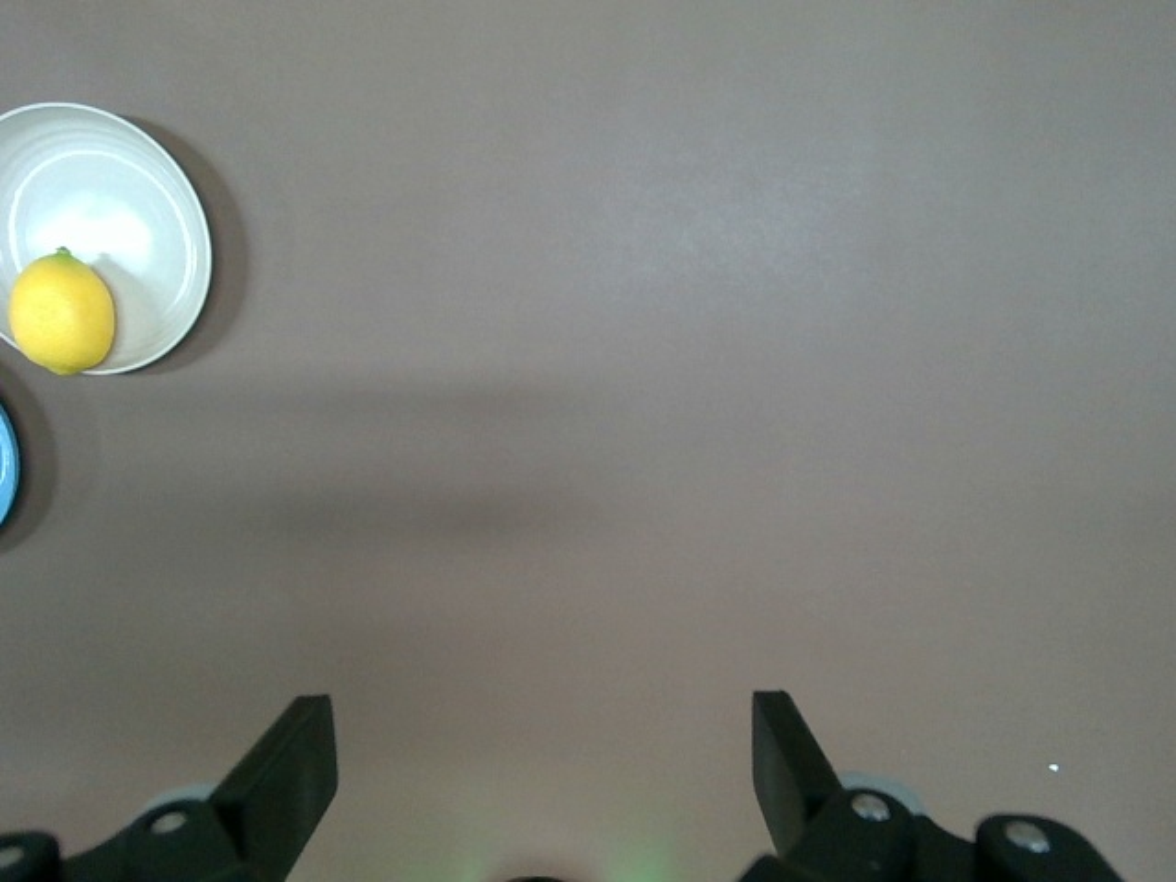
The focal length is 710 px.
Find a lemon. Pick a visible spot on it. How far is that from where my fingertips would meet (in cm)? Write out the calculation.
Where the fingertips would meet: at (545, 702), depth: about 16.4 cm
Lemon: at (59, 307), depth: about 50.0 cm
Forward = object depth - fingertip depth = 50.0 - 16.4 = 33.6 cm
Right of the fingertips: about -36.8 cm
Down from the fingertips: about -15.7 cm
Distance = sqrt(forward^2 + right^2 + down^2) = sqrt(33.6^2 + (-36.8)^2 + (-15.7)^2) = 52.2 cm
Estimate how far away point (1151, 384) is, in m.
0.57
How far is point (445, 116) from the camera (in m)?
0.53
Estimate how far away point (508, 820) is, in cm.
65.1
